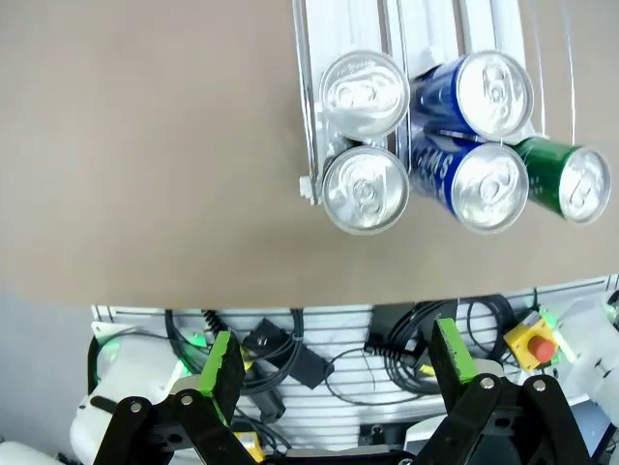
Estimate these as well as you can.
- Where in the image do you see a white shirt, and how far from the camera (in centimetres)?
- no white shirt in this image
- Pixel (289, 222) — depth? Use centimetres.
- 34.6cm
